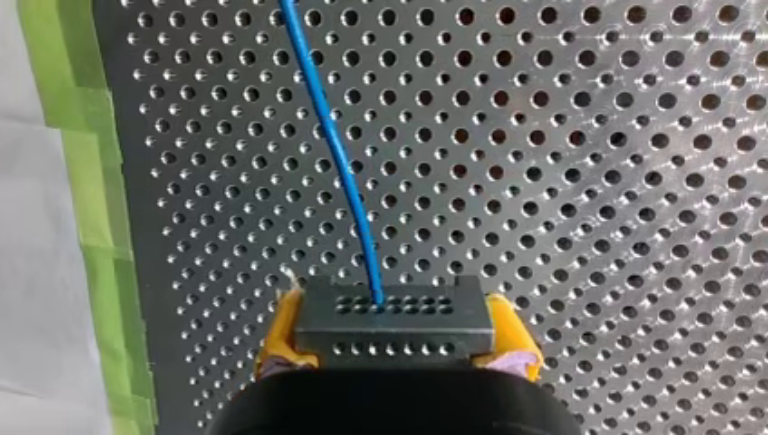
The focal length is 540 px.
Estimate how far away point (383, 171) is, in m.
0.316
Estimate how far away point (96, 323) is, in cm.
40.7
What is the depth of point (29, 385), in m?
0.460
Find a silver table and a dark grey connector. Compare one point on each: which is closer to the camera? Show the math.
Silver table: pixel (587, 182), depth ≈ 29.4 cm
Dark grey connector: pixel (393, 341), depth ≈ 10.9 cm
Depths: 10.9 < 29.4
Answer: dark grey connector
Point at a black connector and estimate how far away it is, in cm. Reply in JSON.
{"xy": [395, 314], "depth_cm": 11.2}
